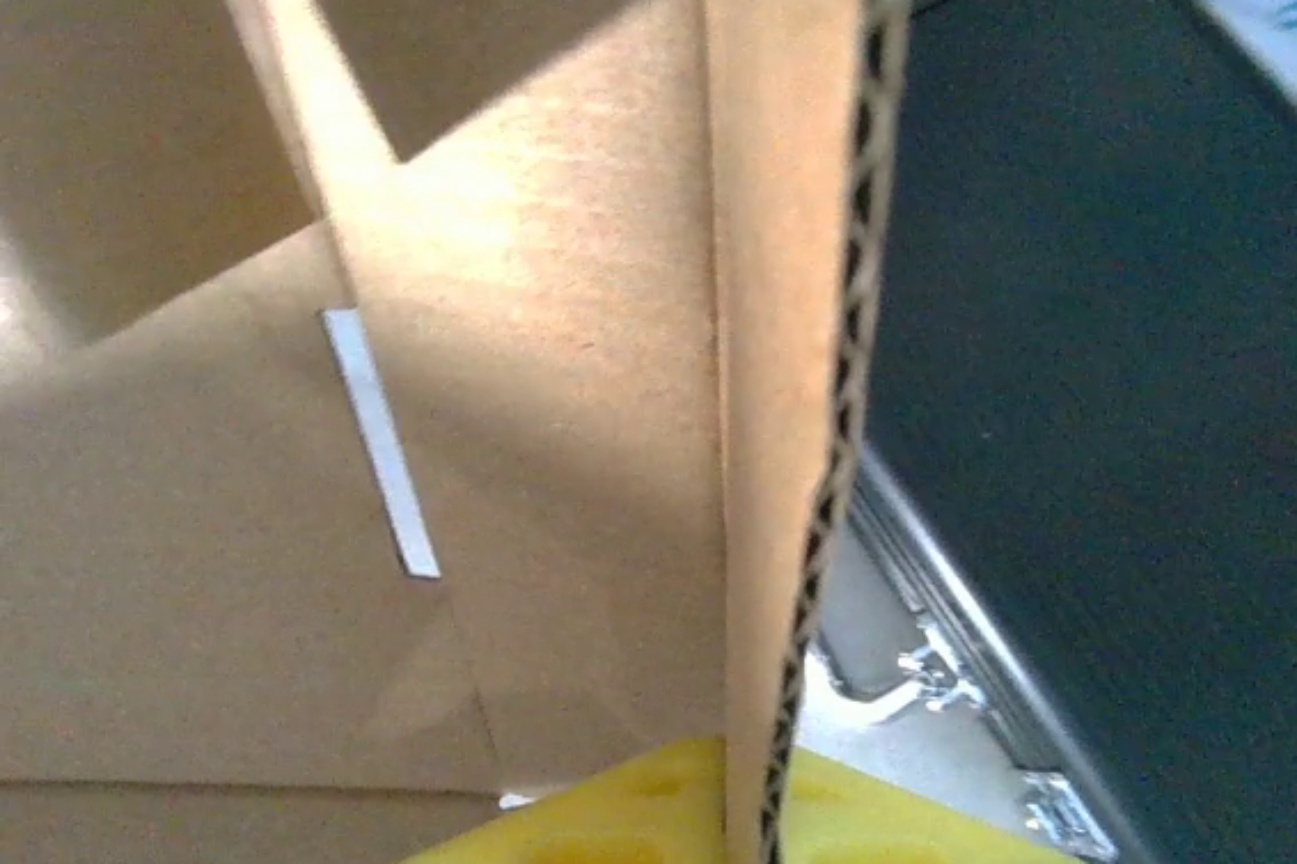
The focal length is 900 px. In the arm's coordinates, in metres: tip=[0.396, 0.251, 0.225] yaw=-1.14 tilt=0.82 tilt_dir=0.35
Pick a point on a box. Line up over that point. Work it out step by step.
Box: at (567, 136)
Going straight down, the gripper lands at: (737, 787)
Error right in the image ≈ -0.017 m
Error up in the image ≈ 0.050 m
Image right, in the arm's axes = (cos(yaw), sin(yaw)) = (cos(-1.14), sin(-1.14)) = (0.418, -0.909)
Image up, in the arm's axes = (-sin(yaw), cos(yaw)) = (0.909, 0.418)
Move = error right × image right + error up × image up = -0.017 × (0.418, -0.909) + 0.050 × (0.909, 0.418) = (0.038, 0.036) m
Target = tip + move = (0.396, 0.251) + (0.038, 0.036) = (0.434, 0.287) m
Length of the move = √(0.038² + 0.036²) = 0.052 m
Lined up before the move (within 0.02 m)? 0.052 ≥ 0.02, so no
